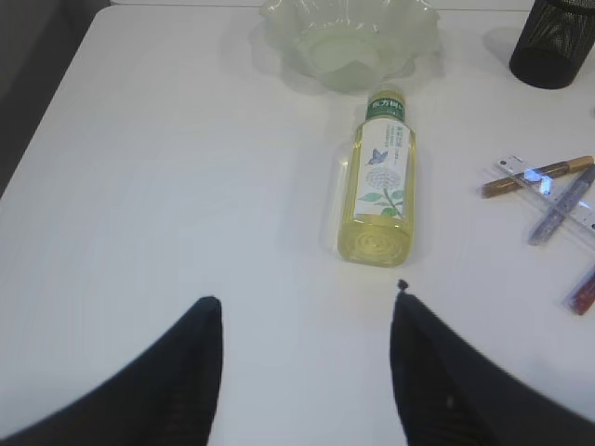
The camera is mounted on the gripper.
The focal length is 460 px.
### From the fingertips, how far forward (along the gripper axis) is the bottle at (x=376, y=179)?
27 centimetres

### side-to-side offset of the bottle at (x=376, y=179) from fingertips
6 centimetres right

